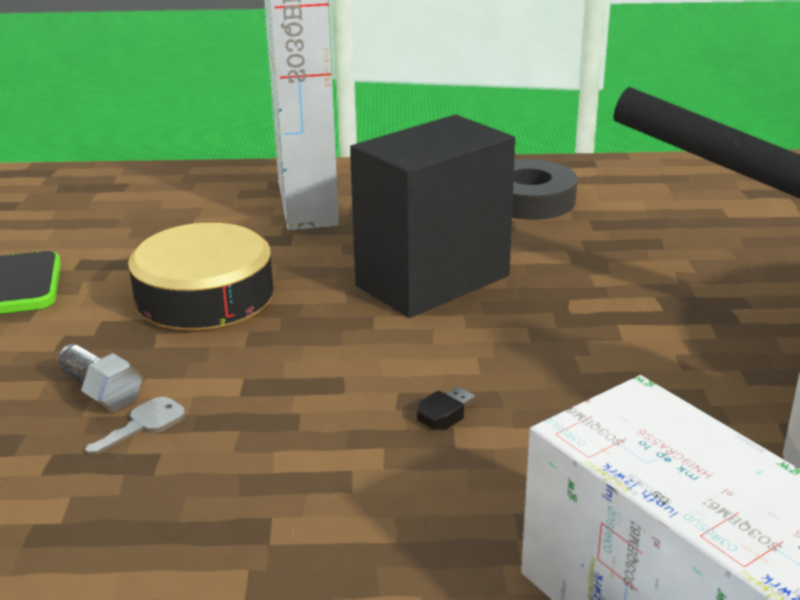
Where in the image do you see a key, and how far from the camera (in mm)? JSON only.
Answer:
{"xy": [145, 420], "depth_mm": 526}

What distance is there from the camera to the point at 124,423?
529 millimetres

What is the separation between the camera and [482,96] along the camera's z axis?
3.57 m

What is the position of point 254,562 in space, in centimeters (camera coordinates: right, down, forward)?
(-6.2, 11.2, 44.0)

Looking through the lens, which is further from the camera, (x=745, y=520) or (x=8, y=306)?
(x=8, y=306)

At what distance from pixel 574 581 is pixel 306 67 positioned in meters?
0.40

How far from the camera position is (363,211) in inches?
24.32

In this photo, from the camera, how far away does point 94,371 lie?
52.8 cm

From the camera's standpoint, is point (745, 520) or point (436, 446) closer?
point (745, 520)

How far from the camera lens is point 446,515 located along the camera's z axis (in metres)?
0.46

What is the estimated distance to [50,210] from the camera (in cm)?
76.3

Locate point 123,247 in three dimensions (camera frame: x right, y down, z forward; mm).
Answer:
(-190, -36, 707)

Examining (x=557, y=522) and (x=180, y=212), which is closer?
(x=557, y=522)

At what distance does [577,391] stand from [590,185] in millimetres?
282

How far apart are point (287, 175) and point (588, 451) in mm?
384

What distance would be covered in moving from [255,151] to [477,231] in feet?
8.51

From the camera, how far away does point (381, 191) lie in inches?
23.47

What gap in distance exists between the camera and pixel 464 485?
0.48 meters
